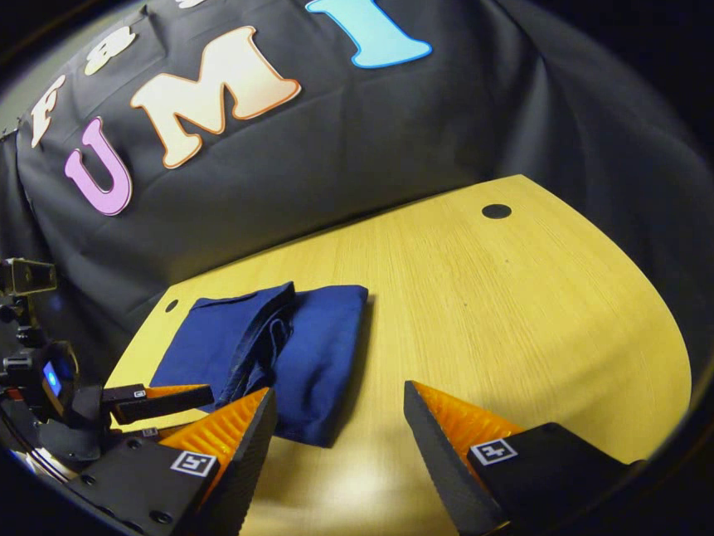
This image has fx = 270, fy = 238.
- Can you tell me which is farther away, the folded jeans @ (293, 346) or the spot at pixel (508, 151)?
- The spot at pixel (508, 151).
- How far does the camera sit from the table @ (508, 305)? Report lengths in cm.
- 28.8 centimetres.
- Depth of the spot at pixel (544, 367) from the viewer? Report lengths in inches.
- 8.1 inches.
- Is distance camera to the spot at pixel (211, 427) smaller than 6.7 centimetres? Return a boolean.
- False
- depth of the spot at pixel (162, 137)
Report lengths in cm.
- 44.2 centimetres.
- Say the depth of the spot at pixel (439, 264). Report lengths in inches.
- 15.5 inches.
